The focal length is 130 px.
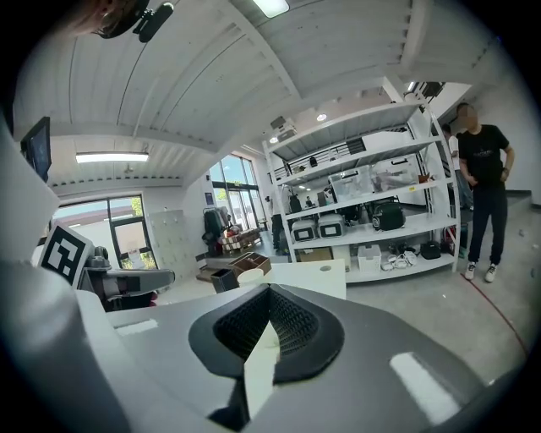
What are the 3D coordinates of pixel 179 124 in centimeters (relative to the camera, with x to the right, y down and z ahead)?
(-141.9, -148.0, 146.5)

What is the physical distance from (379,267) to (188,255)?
3731mm

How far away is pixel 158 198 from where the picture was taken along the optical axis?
2714 mm

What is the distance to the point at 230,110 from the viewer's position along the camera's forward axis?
5.211 ft

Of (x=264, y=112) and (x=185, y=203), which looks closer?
(x=264, y=112)

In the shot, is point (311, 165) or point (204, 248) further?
point (204, 248)

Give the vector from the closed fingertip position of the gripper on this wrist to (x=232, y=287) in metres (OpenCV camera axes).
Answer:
(-0.166, 0.260, 0.426)

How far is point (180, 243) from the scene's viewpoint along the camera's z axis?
275.6 cm

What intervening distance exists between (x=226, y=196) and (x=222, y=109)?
368.9 centimetres

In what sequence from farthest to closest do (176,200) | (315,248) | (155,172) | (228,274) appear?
(176,200) > (155,172) > (315,248) > (228,274)

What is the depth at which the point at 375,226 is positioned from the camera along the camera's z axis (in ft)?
3.649

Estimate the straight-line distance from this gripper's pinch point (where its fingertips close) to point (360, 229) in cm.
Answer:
159.9

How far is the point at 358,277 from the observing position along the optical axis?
3.724 feet

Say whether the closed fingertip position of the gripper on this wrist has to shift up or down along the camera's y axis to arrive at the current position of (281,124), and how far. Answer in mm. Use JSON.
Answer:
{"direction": "up", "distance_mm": 1293}

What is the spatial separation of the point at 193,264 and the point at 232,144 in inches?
118.69

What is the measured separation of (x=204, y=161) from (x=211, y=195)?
176.0cm

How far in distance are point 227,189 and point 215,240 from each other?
2351 mm

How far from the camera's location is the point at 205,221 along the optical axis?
3734 millimetres

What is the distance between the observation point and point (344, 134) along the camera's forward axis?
1.291 metres

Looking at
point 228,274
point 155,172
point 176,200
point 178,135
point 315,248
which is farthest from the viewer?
point 176,200

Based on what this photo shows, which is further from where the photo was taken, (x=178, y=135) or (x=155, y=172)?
(x=155, y=172)

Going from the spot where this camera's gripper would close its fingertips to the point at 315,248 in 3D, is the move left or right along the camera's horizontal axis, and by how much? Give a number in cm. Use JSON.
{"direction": "right", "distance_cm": 52.4}

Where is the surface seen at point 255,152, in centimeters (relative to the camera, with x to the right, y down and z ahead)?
(-81.0, -361.2, 640.1)

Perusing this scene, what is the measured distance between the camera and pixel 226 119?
1.773 meters

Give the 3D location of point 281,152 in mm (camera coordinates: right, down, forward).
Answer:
(134, -867, 1540)

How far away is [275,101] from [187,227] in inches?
143.77

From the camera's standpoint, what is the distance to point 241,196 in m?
5.826
